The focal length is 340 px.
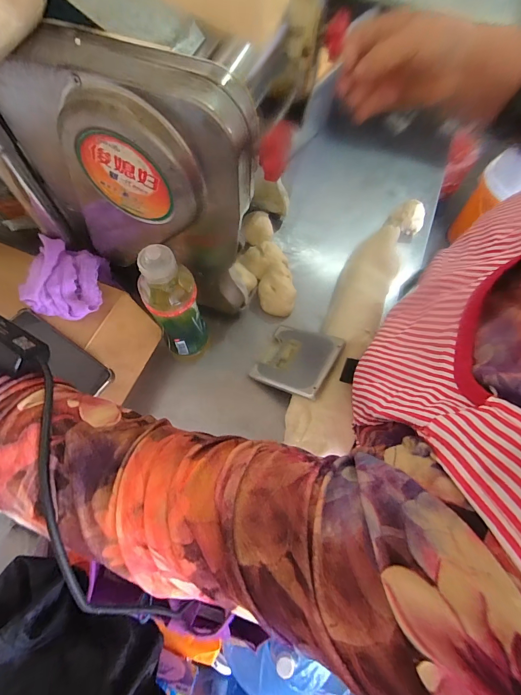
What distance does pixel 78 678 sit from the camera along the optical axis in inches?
20.44

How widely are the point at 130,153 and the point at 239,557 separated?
1.073 feet

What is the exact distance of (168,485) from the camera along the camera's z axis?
187mm

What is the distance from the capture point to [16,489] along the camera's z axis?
0.196m

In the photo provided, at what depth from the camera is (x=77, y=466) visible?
0.201 meters

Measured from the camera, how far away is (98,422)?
230 mm

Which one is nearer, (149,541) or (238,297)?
(149,541)

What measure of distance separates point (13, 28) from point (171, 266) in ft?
0.703

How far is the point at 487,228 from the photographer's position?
326mm

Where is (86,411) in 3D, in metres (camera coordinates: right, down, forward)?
(-0.122, 0.044, 0.236)

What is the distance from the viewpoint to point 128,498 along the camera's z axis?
0.193m

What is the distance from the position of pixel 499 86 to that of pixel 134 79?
12.92 inches

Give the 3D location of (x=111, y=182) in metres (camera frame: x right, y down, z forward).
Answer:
(-0.154, -0.172, 0.350)

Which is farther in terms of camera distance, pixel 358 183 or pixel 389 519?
pixel 358 183

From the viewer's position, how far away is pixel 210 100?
0.267m

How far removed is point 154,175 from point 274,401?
352 millimetres

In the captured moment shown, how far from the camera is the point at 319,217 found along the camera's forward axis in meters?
0.691

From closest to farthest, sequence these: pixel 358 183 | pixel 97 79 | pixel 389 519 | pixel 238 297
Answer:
pixel 389 519
pixel 97 79
pixel 238 297
pixel 358 183

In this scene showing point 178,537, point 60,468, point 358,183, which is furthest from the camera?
point 358,183

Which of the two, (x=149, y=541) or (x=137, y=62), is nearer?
(x=149, y=541)

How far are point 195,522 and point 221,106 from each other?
29.9 centimetres

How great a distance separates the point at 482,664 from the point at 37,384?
271 millimetres

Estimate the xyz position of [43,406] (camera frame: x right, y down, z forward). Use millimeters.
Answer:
(-143, 39, 222)
